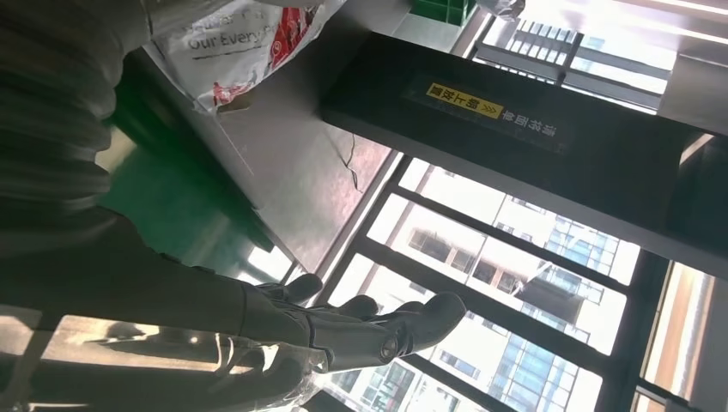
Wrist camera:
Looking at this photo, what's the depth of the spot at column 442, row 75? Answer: about 407 mm
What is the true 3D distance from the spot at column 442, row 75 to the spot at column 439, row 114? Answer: about 53 mm
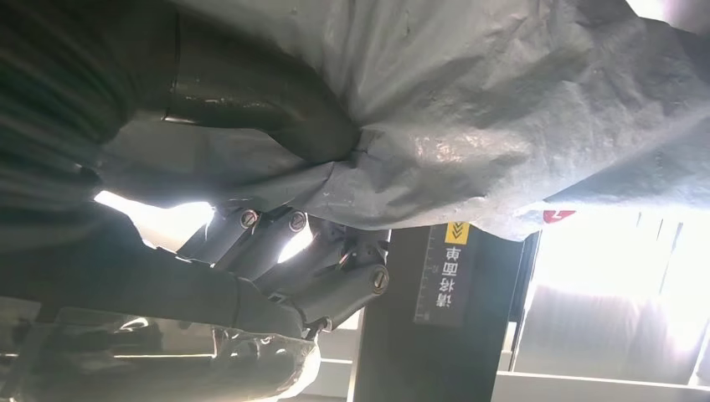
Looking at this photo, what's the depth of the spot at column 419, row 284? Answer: about 294 mm
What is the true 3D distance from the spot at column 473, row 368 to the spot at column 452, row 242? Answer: about 121 mm
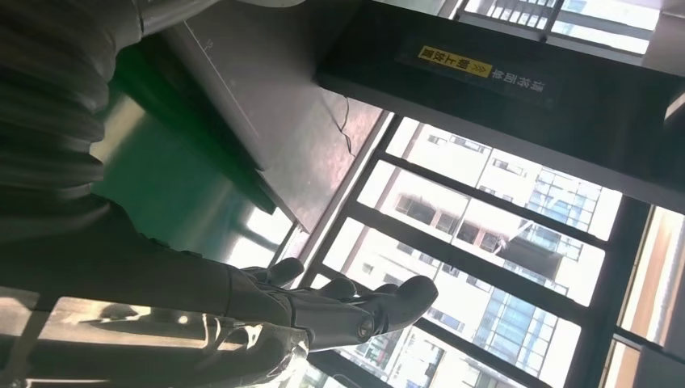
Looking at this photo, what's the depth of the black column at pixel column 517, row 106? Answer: about 350 mm
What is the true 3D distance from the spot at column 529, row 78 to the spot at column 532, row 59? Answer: about 26 mm
